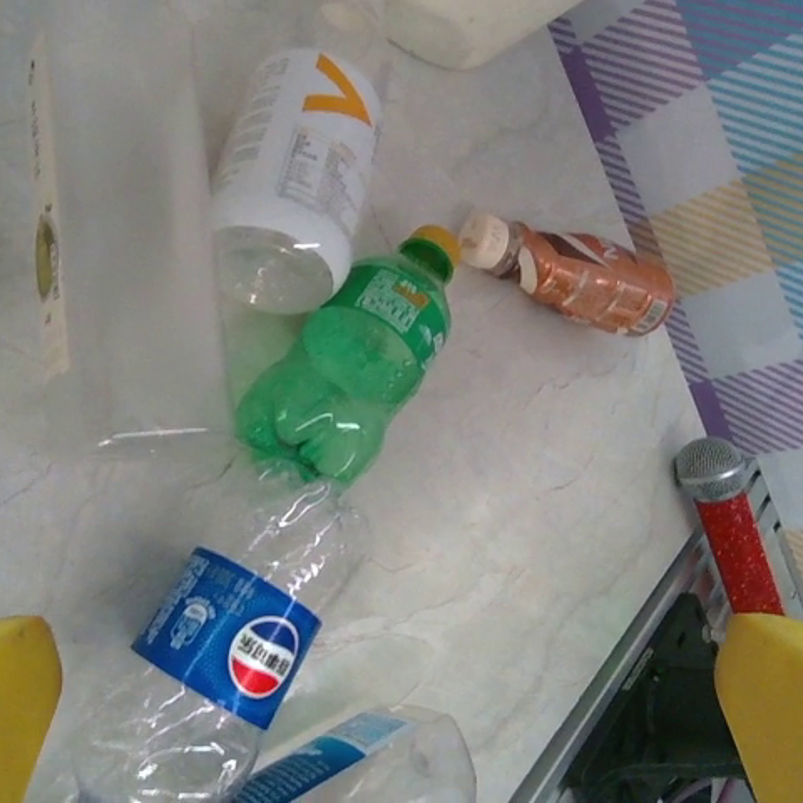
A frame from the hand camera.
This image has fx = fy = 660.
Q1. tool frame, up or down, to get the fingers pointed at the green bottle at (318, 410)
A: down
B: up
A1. A

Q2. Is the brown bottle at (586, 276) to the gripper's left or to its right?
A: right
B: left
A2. A

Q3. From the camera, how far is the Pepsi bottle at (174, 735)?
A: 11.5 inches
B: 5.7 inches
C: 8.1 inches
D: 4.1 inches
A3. C

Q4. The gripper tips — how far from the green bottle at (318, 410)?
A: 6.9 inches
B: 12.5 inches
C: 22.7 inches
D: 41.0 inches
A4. A

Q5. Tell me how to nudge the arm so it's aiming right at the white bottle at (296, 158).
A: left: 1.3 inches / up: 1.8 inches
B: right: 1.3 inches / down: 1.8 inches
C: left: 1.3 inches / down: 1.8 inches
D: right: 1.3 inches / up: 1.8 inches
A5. A

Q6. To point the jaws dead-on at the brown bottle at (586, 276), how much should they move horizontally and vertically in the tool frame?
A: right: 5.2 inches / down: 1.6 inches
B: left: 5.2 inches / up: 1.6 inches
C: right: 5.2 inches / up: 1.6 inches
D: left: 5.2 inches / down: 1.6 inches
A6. A

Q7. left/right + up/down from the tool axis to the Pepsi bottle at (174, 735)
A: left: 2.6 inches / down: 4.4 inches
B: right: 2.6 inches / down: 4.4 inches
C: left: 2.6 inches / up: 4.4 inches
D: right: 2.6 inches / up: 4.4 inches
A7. A

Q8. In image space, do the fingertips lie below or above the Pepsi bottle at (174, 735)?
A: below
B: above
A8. B

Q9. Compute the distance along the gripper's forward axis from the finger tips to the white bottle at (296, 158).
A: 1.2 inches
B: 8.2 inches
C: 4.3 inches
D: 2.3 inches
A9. B

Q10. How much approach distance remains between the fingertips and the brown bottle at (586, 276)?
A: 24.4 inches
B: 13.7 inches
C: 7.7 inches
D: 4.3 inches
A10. B

